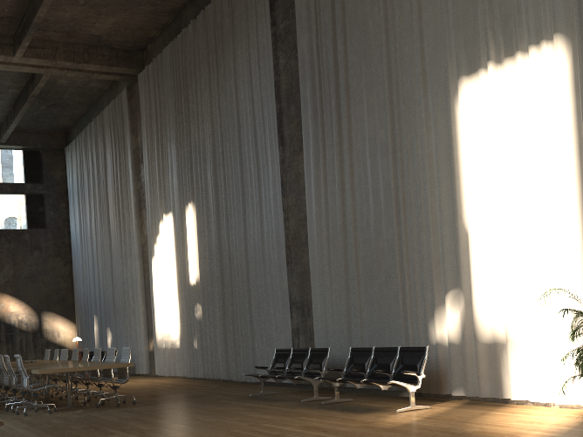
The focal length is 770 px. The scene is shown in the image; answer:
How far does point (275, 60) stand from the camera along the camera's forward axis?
15.8m

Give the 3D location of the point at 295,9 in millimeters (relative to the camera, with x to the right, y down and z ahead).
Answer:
(54, -3840, 14839)

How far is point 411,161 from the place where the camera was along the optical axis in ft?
38.7

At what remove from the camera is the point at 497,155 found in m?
10.2

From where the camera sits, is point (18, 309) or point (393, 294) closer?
point (393, 294)

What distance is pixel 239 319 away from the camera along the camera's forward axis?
54.6ft

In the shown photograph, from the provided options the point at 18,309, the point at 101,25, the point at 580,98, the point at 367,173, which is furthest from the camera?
the point at 18,309

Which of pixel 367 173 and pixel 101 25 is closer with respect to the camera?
pixel 367 173

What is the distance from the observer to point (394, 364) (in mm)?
10689

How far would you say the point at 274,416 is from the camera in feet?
33.4

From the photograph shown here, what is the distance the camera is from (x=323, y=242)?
547 inches

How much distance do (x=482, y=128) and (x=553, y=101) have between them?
1.15 metres

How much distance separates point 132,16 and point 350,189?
985 centimetres

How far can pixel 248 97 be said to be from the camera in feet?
53.7

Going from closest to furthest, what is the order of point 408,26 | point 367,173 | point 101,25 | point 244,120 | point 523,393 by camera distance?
1. point 523,393
2. point 408,26
3. point 367,173
4. point 244,120
5. point 101,25

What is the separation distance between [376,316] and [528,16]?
4962 mm

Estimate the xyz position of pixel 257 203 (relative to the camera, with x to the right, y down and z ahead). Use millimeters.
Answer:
(-719, -295, 16028)

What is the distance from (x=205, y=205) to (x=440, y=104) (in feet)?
26.8

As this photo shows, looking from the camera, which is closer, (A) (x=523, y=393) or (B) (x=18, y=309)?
(A) (x=523, y=393)

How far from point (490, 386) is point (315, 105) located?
624cm

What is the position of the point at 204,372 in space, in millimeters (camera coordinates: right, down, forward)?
(-2112, 3752, 18329)

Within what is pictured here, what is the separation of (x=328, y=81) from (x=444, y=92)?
120 inches

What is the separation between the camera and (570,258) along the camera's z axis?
361 inches
